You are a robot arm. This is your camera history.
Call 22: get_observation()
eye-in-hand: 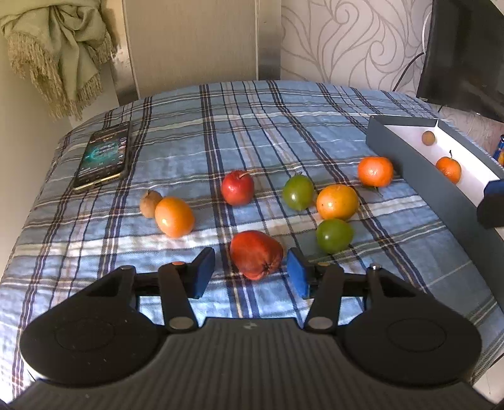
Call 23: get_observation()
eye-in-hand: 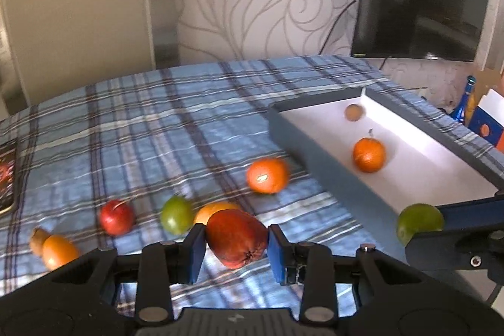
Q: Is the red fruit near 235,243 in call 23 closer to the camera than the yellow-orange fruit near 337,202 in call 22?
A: yes
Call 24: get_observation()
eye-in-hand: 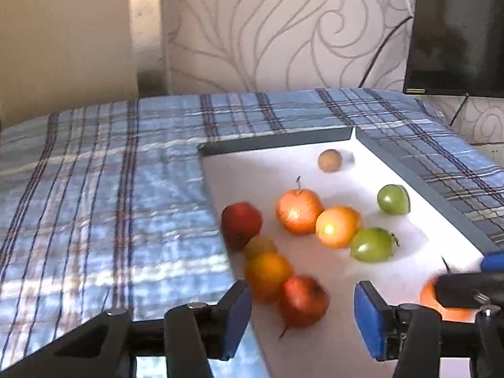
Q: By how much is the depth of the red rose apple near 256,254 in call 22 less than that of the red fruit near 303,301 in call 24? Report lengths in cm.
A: 6.2 cm
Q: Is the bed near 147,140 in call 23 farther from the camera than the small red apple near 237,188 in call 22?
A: yes
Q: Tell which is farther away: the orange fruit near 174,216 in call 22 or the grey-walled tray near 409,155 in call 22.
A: the grey-walled tray
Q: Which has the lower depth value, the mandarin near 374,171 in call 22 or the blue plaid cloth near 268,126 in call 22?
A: the mandarin
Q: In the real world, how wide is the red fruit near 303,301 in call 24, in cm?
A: 3.0 cm
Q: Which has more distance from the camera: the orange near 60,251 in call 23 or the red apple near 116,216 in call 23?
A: the red apple
